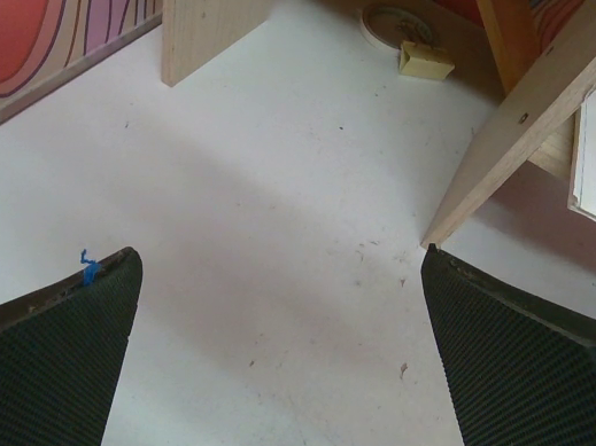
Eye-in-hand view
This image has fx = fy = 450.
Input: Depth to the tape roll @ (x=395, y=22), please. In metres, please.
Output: 0.508 metres.
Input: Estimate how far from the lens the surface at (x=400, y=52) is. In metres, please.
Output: 0.475 metres.
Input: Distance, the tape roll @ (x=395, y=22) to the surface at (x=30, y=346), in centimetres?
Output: 51.9 centimetres.
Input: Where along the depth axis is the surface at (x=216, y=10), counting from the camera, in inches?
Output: 14.2 inches.
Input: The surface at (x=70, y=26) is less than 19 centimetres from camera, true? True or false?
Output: False.
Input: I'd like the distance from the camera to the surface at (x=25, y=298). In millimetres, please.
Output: 98 millimetres.
